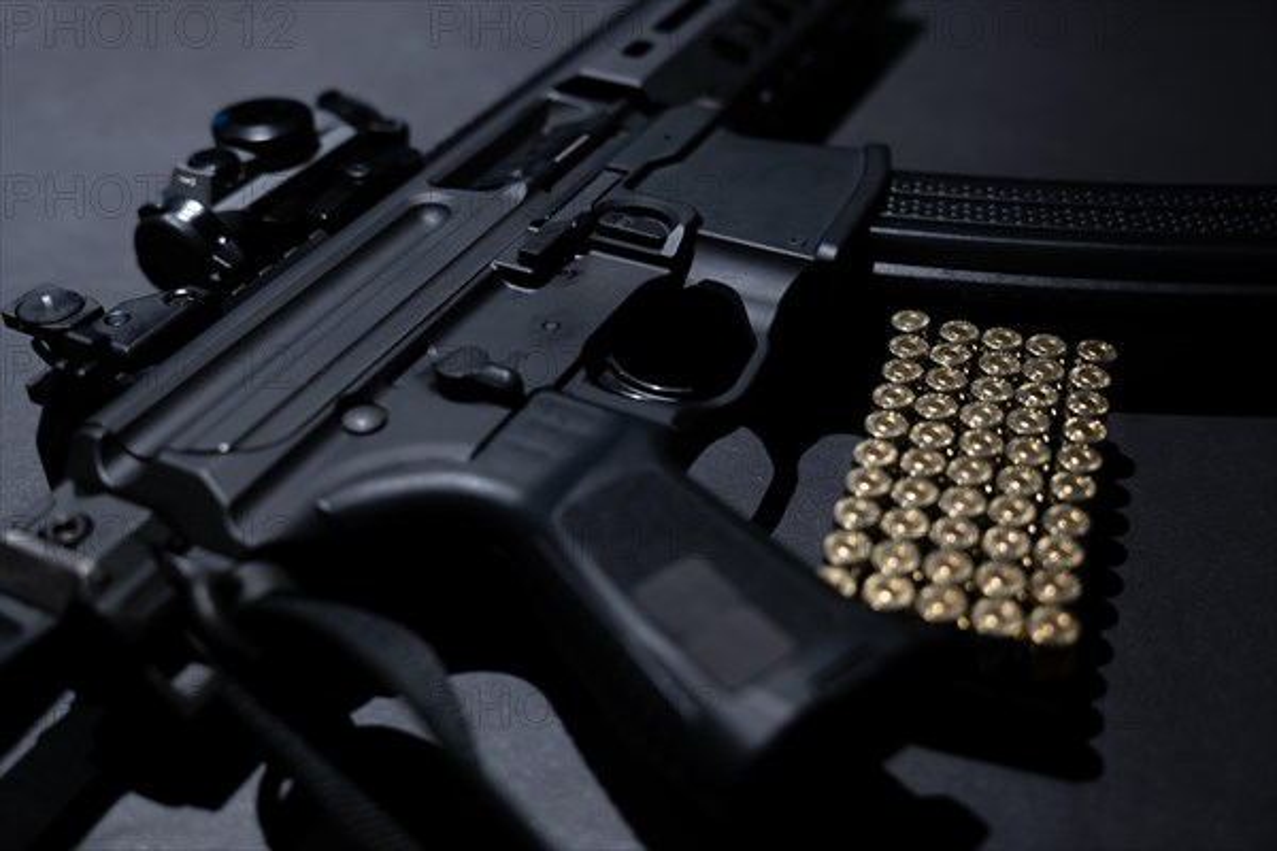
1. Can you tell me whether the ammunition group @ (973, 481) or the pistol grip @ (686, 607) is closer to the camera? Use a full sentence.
In the comparison between the ammunition group @ (973, 481) and the pistol grip @ (686, 607), the closer to the camera is the pistol grip.
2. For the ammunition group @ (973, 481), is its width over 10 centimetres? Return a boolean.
False
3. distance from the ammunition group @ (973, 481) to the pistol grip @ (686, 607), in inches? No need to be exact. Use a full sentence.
In the real scene, the ammunition group @ (973, 481) and the pistol grip @ (686, 607) are separated by 4 inches, point to point.
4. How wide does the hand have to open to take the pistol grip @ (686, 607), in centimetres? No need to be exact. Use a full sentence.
Measured across, the pistol grip @ (686, 607) comes to 5 centimetres.
